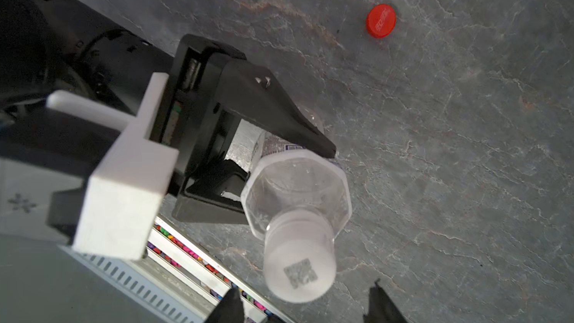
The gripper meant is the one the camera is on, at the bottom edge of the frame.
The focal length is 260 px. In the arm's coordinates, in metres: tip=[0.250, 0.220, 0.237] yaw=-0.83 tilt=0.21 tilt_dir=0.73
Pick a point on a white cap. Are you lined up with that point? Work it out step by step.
White cap: pixel (300, 265)
Where the gripper would land: (305, 284)
Offset right in the picture ≈ -0.002 m
Offset up in the picture ≈ 0.008 m
Picture right, in the arm's axes = (cos(yaw), sin(yaw)) = (cos(-0.83), sin(-0.83)) = (0.675, -0.738)
Picture up, in the arm's axes = (-sin(yaw), cos(yaw)) = (0.738, 0.675)
Move = offset right × picture right + offset up × picture up = -0.002 × (0.675, -0.738) + 0.008 × (0.738, 0.675) = (0.005, 0.007) m
Goal = tip + move = (0.250, 0.220) + (0.005, 0.007) = (0.255, 0.227) m
Length of the move = √(0.005² + 0.007²) = 0.009 m
Lined up (within 0.02 m)? 0.009 < 0.02, so yes
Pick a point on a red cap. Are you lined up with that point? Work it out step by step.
Red cap: pixel (382, 17)
Where the gripper would land: (305, 284)
Offset right in the picture ≈ 0.078 m
Offset up in the picture ≈ 0.136 m
Picture right, in the arm's axes = (cos(yaw), sin(yaw)) = (cos(-0.83), sin(-0.83)) = (0.675, -0.738)
Picture up, in the arm's axes = (-sin(yaw), cos(yaw)) = (0.738, 0.675)
Move = offset right × picture right + offset up × picture up = 0.078 × (0.675, -0.738) + 0.136 × (0.738, 0.675) = (0.153, 0.034) m
Goal = tip + move = (0.250, 0.220) + (0.153, 0.034) = (0.403, 0.254) m
Length of the move = √(0.153² + 0.034²) = 0.157 m
Lined up (within 0.02 m)? 0.157 ≥ 0.02, so no
